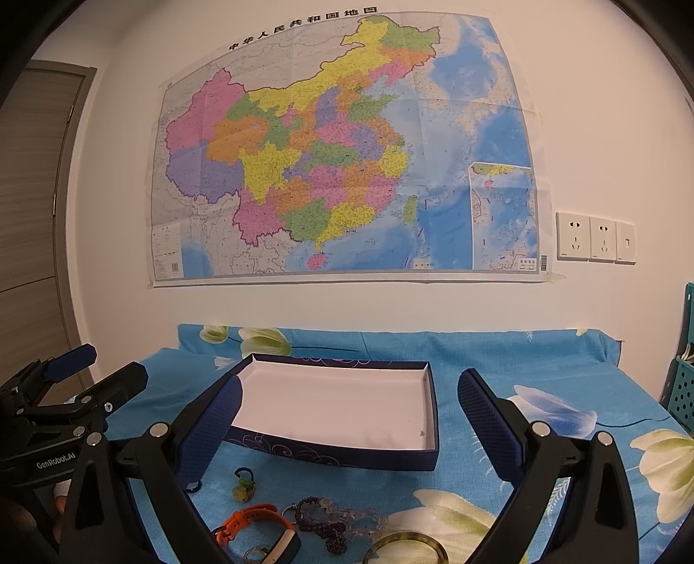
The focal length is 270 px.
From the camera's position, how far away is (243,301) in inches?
21.08

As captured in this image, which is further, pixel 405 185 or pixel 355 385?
pixel 405 185

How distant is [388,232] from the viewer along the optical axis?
1.443ft

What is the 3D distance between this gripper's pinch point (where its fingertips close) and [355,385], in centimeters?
26.8

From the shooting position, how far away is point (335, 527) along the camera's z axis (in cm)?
15.7

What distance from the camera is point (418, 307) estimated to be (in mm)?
457

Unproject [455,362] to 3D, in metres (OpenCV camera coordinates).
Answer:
(0.186, 0.107, 0.427)

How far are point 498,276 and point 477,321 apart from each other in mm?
89

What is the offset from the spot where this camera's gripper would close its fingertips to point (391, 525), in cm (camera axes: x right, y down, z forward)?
(3.3, 14.6, 2.7)

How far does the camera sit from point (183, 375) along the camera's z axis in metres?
0.406

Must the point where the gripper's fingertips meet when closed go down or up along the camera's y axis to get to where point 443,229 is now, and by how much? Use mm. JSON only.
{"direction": "up", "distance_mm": 155}

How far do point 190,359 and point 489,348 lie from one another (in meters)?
0.583

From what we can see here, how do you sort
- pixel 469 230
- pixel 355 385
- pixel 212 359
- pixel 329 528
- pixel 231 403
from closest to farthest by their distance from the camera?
pixel 231 403
pixel 329 528
pixel 355 385
pixel 469 230
pixel 212 359

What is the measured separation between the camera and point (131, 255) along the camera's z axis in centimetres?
60.9

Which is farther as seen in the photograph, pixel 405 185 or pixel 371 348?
pixel 371 348

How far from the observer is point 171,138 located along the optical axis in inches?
19.52

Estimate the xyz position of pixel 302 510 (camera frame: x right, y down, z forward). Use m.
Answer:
(-0.040, 0.181, 0.174)

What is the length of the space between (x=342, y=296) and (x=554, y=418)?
1.304 ft

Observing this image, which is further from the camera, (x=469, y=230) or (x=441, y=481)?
(x=469, y=230)

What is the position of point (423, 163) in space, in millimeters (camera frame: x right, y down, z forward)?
(127, -233, 398)

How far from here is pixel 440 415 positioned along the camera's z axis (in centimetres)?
29.7

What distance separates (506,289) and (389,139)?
13.13 inches

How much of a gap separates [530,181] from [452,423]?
0.421 metres

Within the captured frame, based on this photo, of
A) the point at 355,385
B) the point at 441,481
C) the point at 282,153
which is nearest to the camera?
the point at 441,481

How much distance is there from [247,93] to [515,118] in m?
0.556

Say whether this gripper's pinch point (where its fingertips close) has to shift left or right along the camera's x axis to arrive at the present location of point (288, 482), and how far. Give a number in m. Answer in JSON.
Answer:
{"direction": "left", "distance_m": 0.059}

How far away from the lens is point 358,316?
1.591 ft
